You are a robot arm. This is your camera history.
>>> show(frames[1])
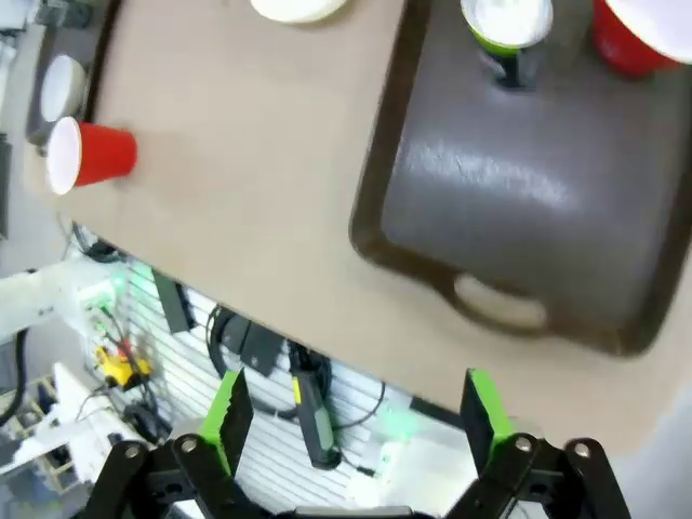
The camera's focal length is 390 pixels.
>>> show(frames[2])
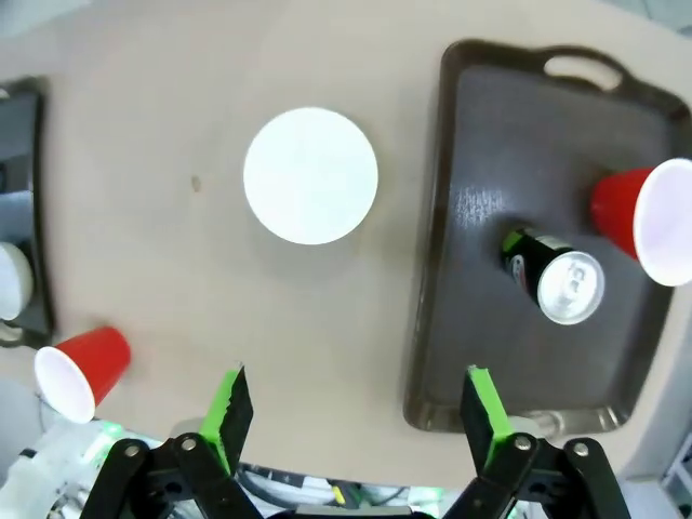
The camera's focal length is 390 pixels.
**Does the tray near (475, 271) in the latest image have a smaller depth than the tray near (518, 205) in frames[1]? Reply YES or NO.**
NO

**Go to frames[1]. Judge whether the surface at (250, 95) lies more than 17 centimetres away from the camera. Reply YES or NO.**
YES

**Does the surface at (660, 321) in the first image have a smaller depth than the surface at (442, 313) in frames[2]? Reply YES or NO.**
YES

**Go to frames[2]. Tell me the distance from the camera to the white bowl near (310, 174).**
31 centimetres

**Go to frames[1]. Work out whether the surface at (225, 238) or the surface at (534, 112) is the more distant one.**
the surface at (225, 238)

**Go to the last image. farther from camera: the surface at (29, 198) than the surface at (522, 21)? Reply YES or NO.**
YES

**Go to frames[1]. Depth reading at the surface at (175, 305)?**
67 centimetres

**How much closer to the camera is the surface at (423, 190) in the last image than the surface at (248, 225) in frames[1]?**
6 centimetres

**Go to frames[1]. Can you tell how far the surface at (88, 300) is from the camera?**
70 centimetres

